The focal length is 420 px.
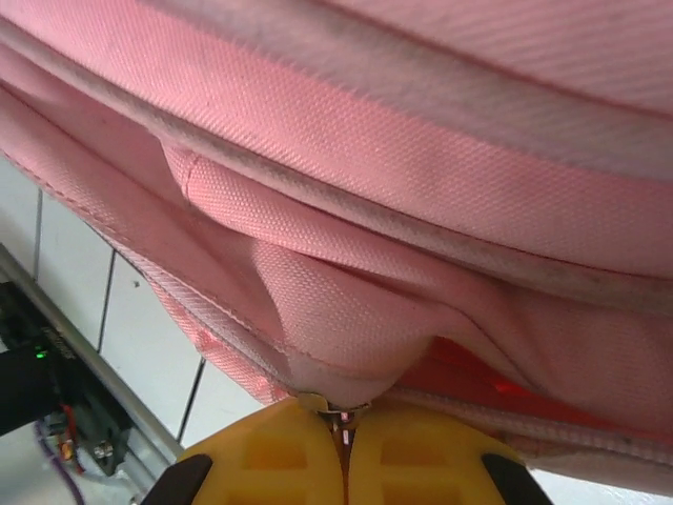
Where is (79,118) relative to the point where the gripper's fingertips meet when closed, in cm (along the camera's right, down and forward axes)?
(-6.4, -6.8, 0.6)

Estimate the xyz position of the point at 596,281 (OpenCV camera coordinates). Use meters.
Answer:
(0.044, 0.004, 0.070)

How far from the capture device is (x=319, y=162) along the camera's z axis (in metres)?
0.073

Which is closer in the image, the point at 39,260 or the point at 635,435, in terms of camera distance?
the point at 635,435

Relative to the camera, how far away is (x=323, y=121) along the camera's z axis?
2.75 inches

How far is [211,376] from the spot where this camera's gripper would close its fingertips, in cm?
17.8

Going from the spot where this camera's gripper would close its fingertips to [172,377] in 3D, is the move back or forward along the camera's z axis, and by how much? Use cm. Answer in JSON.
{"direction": "forward", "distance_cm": 18.0}

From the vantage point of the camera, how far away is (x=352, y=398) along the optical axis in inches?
2.87

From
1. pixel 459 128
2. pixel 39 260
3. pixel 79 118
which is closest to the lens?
pixel 459 128

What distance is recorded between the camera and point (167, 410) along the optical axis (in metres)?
0.285

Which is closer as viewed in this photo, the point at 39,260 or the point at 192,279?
the point at 192,279

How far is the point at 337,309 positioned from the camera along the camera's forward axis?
0.069 m

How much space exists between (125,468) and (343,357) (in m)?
0.358

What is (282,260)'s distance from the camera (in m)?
0.075

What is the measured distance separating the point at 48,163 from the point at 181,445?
24.5 centimetres

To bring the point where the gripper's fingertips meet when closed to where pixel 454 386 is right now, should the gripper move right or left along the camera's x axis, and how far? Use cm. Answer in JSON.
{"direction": "right", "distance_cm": 2.1}

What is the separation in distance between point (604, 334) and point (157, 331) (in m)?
0.260

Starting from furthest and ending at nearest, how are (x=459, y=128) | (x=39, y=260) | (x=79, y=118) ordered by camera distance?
(x=39, y=260) → (x=79, y=118) → (x=459, y=128)

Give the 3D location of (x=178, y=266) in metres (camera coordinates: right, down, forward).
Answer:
(-0.032, 0.002, 0.083)

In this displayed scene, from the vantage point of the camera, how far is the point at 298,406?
7.8 cm

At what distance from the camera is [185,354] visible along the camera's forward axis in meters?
0.259

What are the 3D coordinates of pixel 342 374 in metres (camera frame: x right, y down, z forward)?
(0.001, 0.020, 0.071)

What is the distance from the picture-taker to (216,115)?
2.97 inches

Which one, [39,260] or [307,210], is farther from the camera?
[39,260]

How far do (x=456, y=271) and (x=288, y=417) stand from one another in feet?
0.130

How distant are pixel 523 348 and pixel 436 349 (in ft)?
0.052

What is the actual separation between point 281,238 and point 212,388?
20.6 cm
